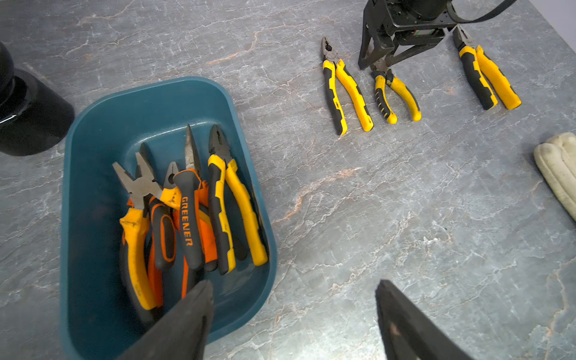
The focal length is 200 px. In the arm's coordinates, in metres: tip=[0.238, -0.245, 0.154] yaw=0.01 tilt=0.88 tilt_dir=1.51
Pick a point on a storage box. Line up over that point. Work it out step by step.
Storage box: at (102, 134)
Going straight down, the gripper lands at: (280, 279)
Error right in the picture ≈ -0.203 m
Error up in the picture ≈ 0.141 m
Picture right, in the arm's axes = (cos(yaw), sin(yaw)) = (cos(0.01), sin(0.01)) = (1.000, 0.010)
Picture up, in the arm's axes = (-sin(yaw), cos(yaw)) = (-0.010, 1.000)
Move = error right * picture right + error up * picture up = -0.203 * (1.000, 0.010) + 0.141 * (-0.010, 1.000) = (-0.204, 0.139) m
New position = tip + move = (0.238, -0.245) + (-0.204, 0.139) = (0.034, -0.106) m
Length of the move = sqrt((-0.204)^2 + 0.139^2) = 0.247 m
Lined up before moving (within 0.02 m)? 0.247 >= 0.02, so no
